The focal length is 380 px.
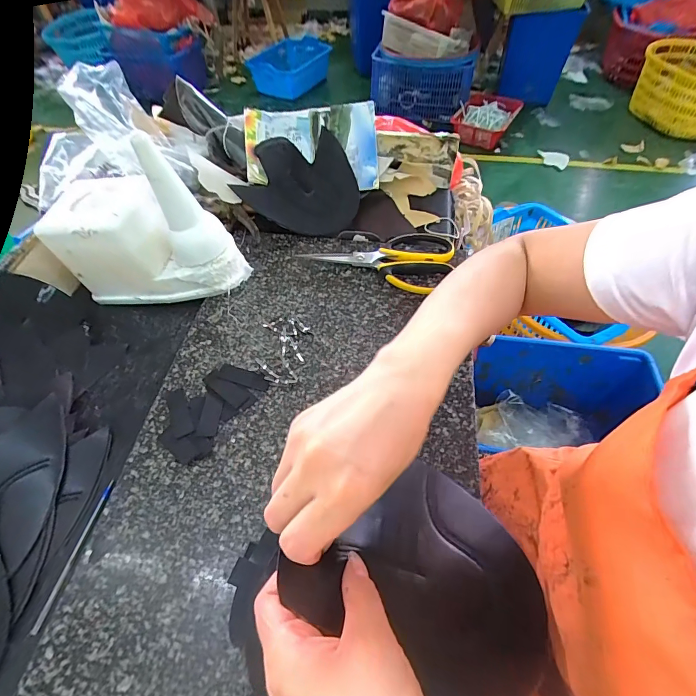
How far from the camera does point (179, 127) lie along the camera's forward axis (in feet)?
1.956

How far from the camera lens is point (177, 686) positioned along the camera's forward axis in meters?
0.286

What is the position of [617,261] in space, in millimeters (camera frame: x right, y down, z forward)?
(187, -60, 265)

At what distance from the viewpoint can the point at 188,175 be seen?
21.69 inches

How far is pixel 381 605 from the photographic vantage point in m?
0.215

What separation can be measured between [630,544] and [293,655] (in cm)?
17.6

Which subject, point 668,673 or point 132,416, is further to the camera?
point 132,416

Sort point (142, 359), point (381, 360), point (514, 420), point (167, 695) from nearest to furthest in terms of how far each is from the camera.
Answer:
1. point (381, 360)
2. point (167, 695)
3. point (142, 359)
4. point (514, 420)

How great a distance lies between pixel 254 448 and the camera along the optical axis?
388 millimetres

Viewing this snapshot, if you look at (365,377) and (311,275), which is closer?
(365,377)

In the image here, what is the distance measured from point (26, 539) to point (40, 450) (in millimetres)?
81

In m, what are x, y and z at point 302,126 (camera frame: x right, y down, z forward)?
(-0.073, -0.358, 0.618)

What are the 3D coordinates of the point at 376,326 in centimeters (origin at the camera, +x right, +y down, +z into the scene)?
(3.5, -2.6, 47.0)

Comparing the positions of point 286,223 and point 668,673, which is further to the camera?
point 286,223

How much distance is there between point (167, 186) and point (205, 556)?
1.240 feet

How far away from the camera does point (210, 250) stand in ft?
1.549

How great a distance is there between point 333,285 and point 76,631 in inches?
16.56

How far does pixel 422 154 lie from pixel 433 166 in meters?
0.029

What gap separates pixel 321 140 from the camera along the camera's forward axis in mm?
617

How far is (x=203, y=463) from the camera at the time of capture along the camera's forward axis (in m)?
0.380

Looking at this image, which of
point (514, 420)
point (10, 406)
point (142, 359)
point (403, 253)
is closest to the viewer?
point (10, 406)

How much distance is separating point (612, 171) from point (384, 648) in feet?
9.415

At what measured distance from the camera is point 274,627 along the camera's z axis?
0.664ft
